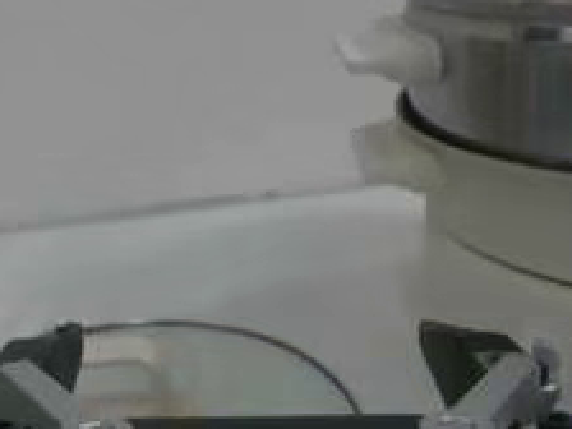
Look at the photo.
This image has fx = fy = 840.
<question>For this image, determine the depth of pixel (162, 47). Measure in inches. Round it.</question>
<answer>It's 29 inches away.</answer>
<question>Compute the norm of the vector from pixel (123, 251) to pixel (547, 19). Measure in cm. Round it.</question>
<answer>Straight line: 44 centimetres.</answer>
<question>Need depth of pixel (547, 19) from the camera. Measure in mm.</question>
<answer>It's about 347 millimetres away.</answer>
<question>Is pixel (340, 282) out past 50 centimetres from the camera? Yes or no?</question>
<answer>Yes.</answer>
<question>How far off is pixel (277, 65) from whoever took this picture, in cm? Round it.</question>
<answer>I'd estimate 75 centimetres.</answer>
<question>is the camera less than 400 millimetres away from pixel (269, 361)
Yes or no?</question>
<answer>No.</answer>
